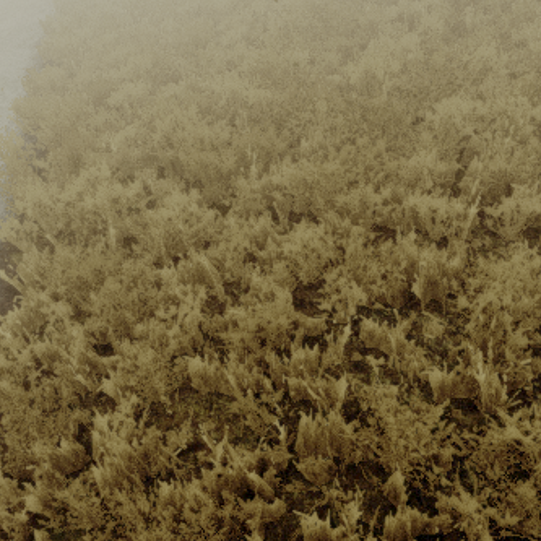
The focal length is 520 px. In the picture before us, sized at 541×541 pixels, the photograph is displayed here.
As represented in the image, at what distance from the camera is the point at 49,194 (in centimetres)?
540

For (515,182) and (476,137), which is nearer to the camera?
(515,182)

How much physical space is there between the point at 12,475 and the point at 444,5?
7815 millimetres

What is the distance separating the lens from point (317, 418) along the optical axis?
3193 mm

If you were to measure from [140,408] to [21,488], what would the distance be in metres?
0.94

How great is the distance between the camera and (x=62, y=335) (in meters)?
4.01

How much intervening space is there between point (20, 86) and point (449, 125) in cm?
857

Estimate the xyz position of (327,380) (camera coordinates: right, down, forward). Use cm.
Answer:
(36, 77, 384)

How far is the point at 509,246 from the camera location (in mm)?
4542

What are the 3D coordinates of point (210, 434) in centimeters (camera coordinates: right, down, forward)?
(-44, 111, 358)

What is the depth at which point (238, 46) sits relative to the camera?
782cm

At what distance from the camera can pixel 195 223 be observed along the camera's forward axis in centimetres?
493

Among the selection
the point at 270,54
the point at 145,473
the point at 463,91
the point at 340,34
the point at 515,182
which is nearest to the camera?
the point at 145,473

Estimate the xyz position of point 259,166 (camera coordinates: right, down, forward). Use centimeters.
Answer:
(-16, -109, 539)

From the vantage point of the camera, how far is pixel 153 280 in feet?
13.9

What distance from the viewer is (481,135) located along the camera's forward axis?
5648mm

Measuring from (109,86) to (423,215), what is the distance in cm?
546

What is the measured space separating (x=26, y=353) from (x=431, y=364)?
2909mm

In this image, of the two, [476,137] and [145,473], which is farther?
[476,137]

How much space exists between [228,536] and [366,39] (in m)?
7.35

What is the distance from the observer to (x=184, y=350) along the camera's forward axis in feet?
13.5

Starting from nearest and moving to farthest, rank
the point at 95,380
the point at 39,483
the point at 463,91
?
the point at 39,483
the point at 95,380
the point at 463,91

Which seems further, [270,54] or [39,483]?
[270,54]
